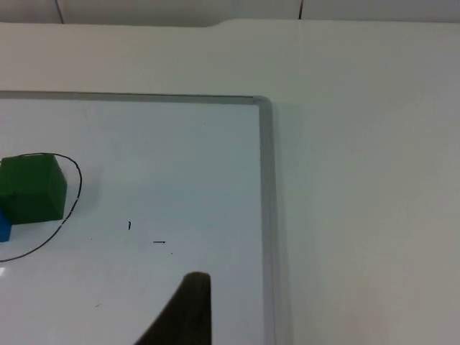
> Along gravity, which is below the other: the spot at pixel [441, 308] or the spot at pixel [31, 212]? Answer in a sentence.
The spot at pixel [441, 308] is lower.
